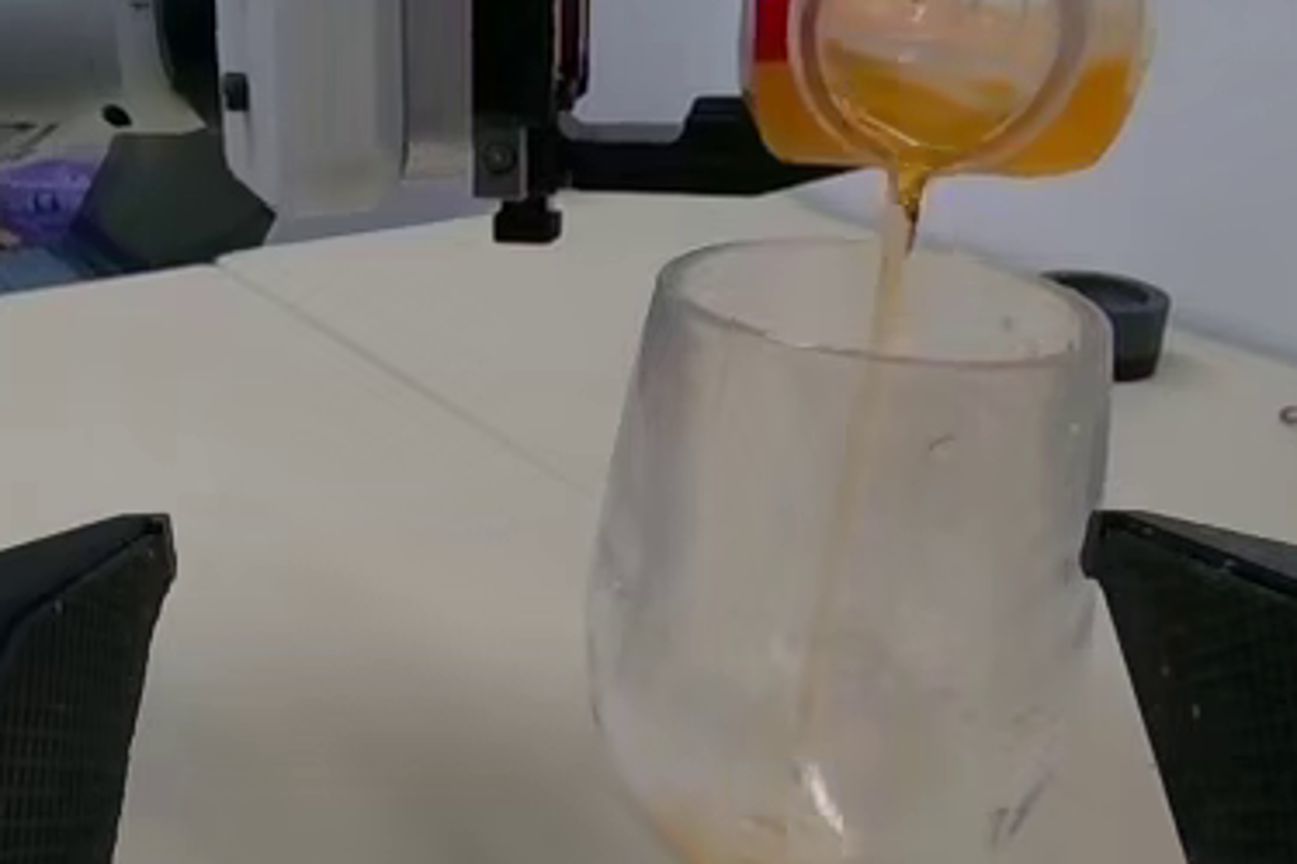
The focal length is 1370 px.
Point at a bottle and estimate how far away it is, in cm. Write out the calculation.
Pixel: (945, 19)
Opposite edges: (747, 27), (1146, 27)
Span in pixels = 1146 - 747 = 399 px
Physical span ≈ 5.7 cm
Depth = focal length * physical span / span in pixels = 1370 * 5.7 / 399 = 19.6 cm
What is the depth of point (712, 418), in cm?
17.7
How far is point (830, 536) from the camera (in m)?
0.169
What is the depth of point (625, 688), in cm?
19.7
